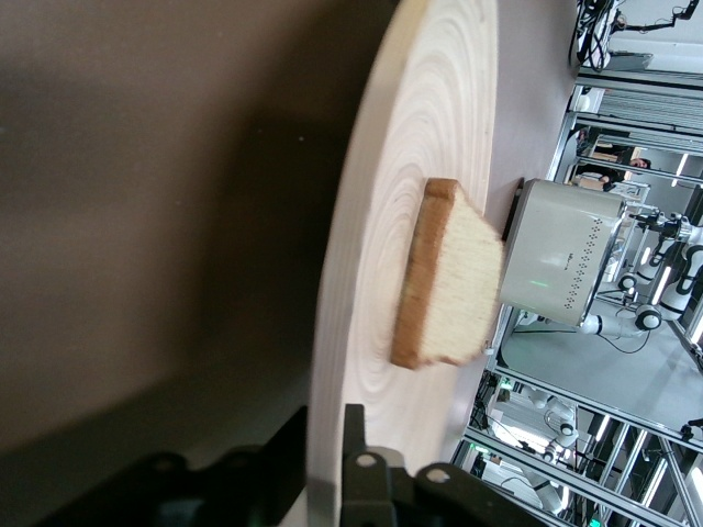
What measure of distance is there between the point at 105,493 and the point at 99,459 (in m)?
0.024

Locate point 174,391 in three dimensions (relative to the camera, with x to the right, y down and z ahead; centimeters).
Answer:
(-6.0, 4.1, 14.0)

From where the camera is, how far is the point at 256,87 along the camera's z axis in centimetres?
13.2

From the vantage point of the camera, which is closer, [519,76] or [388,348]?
[388,348]

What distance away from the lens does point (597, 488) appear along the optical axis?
1.267 m

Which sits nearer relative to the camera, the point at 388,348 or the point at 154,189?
the point at 154,189

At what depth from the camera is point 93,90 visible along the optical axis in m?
0.091

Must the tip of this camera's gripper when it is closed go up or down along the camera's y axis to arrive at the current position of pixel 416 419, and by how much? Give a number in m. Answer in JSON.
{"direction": "down", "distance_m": 0.047}

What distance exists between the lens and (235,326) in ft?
0.521

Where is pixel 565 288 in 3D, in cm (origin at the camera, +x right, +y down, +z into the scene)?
(36.9, 3.5, 74.4)

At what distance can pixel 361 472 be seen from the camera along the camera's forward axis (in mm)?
113

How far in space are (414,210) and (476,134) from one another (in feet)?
0.270

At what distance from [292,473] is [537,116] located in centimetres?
79.8

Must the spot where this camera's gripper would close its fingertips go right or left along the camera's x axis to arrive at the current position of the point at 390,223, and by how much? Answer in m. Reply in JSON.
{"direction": "right", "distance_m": 0.025}

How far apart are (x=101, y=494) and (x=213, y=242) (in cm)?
7.3

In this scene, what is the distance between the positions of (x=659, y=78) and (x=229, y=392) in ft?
4.538

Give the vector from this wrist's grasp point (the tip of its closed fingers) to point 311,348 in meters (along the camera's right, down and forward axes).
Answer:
(-0.012, -0.021, 0.053)

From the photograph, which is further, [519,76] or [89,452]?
[519,76]

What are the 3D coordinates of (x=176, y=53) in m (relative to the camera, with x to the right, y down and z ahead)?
(-0.044, -0.053, 0.105)

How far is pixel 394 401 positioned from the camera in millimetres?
238

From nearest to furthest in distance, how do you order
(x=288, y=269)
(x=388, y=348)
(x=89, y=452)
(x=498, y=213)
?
1. (x=89, y=452)
2. (x=288, y=269)
3. (x=388, y=348)
4. (x=498, y=213)

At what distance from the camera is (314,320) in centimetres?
21.6

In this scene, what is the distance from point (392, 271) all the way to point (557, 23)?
0.664m

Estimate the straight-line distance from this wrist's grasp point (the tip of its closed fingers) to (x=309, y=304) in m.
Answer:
0.062

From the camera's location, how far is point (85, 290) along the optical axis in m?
0.102

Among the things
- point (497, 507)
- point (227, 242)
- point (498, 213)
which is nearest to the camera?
point (497, 507)

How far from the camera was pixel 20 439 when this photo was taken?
99mm
